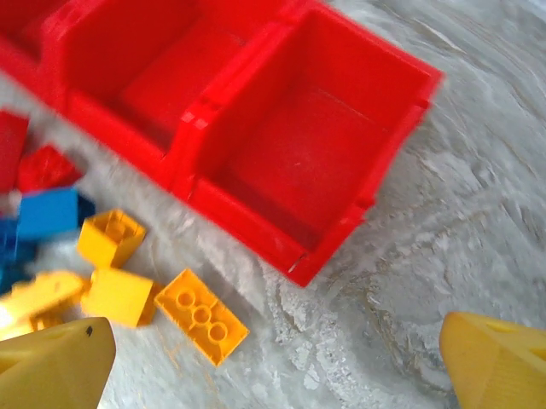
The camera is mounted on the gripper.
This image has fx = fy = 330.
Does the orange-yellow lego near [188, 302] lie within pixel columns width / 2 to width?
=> no
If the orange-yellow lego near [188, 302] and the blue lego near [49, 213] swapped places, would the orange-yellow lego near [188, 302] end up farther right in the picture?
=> no
